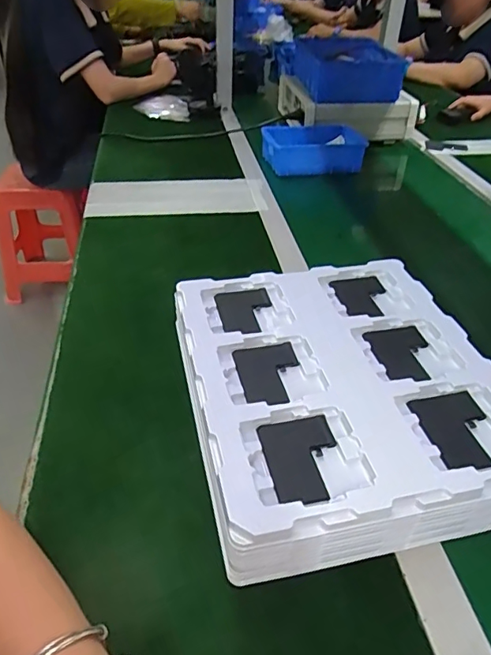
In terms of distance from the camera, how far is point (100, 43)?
1.503 m

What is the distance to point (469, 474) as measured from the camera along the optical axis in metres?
0.387

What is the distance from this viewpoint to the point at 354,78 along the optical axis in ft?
3.710

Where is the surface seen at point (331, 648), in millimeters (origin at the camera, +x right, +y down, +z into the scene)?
(59, 219, 346)

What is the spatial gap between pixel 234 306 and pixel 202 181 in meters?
0.508

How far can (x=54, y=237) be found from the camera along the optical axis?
2310mm

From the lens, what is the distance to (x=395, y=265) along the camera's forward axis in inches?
24.51

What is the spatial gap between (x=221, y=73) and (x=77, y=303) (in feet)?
3.041

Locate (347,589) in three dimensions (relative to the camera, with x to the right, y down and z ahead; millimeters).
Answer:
(77, 197, 380)

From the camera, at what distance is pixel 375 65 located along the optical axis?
1102mm

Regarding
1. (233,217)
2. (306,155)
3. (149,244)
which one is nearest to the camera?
(149,244)

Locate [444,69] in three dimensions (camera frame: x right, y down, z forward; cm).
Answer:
(69.0, -89.8, 175.7)

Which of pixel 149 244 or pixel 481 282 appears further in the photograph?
pixel 149 244

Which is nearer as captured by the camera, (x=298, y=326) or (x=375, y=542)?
(x=375, y=542)

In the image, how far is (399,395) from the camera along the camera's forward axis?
0.456 meters

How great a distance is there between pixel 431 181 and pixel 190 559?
3.748 feet

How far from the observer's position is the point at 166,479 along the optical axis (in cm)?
44.8

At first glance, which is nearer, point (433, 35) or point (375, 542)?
point (375, 542)

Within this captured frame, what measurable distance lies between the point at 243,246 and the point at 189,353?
37.5cm

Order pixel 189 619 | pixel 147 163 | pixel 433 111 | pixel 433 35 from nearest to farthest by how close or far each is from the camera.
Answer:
1. pixel 189 619
2. pixel 147 163
3. pixel 433 111
4. pixel 433 35

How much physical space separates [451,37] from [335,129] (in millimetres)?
1180

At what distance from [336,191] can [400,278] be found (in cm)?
66.4

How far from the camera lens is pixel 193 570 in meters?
0.385
